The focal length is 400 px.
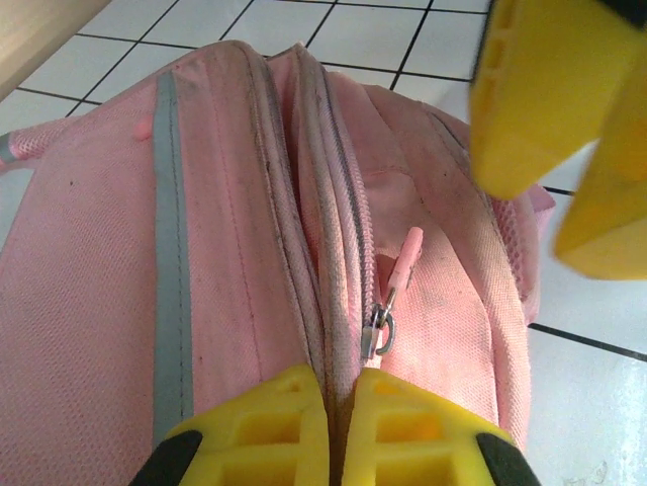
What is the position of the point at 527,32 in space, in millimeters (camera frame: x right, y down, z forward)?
(54, -56, 104)

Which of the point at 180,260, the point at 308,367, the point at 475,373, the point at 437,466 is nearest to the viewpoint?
the point at 437,466

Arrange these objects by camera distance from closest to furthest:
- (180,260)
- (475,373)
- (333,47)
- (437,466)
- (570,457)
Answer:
(437,466) < (475,373) < (180,260) < (570,457) < (333,47)

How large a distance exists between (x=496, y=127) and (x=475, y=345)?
0.214 ft

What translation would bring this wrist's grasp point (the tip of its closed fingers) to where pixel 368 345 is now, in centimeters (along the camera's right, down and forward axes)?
(1.0, -1.0, 0.4)

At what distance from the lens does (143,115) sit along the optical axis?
0.605ft

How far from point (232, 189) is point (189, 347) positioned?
5.3 cm

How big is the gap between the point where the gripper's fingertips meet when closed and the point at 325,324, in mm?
15

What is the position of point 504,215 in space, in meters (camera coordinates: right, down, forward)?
(0.066, -0.011, 0.144)

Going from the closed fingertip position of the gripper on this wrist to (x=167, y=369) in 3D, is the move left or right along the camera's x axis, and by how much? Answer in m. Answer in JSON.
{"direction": "left", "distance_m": 0.050}

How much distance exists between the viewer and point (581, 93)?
0.11 m

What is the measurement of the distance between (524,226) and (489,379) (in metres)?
0.06

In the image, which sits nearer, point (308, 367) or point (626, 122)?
point (626, 122)

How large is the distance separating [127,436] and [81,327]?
0.04 meters

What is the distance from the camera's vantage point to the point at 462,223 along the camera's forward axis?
0.461 ft

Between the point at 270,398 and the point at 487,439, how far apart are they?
0.04 m

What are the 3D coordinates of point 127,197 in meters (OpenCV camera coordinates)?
(-0.080, -0.019, 0.163)

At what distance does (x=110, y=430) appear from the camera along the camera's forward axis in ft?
0.41

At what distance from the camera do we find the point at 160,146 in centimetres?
16.4

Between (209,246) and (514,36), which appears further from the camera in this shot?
(209,246)

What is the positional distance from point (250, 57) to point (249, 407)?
0.13m

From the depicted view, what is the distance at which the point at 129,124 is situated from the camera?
0.613 ft

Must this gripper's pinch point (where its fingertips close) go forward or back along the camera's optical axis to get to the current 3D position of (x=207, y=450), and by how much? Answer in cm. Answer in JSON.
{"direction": "back", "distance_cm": 3.4}

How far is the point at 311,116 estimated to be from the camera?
12.4 cm

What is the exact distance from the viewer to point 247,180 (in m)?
0.13

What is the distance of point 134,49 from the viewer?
1.437ft

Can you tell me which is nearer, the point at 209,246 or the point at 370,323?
the point at 370,323
